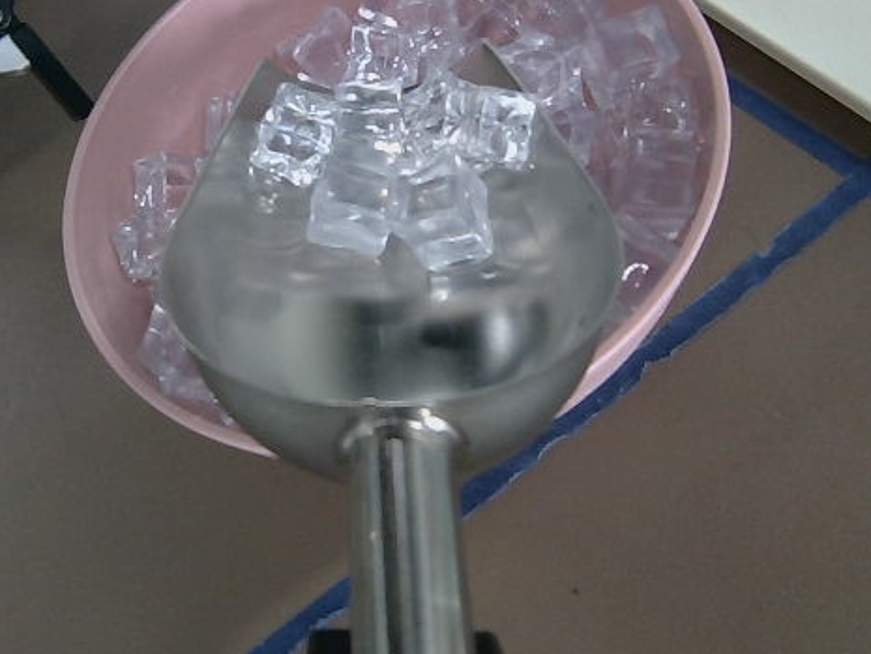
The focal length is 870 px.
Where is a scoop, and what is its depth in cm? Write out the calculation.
Position in the image: (388, 375)
Edges: (162, 278), (542, 427)
Apparent size = √((542 - 162)² + (427 - 278)²) = 408 px
Real size ≈ 8.0 cm
Depth = focal length · real size / apparent size = 870 · 8.0 / 408 = 17.1 cm
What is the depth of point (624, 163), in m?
0.26
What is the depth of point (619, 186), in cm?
25.6
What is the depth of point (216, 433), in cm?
22.1
